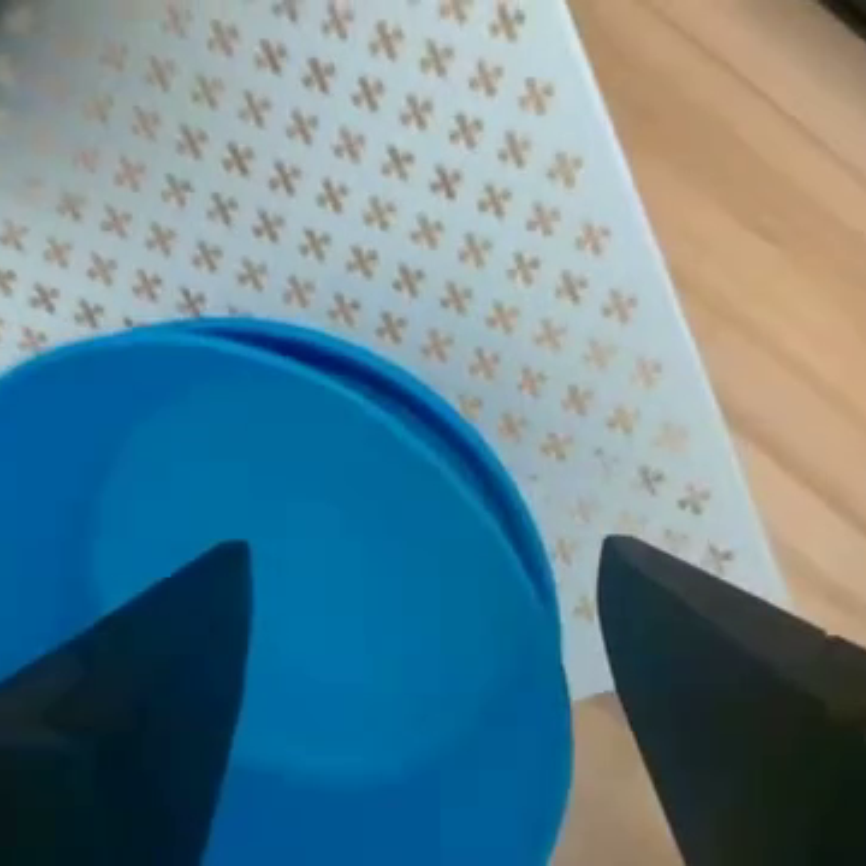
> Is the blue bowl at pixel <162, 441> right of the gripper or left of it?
Left.
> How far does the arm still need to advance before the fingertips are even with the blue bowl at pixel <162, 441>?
5.1 centimeters.
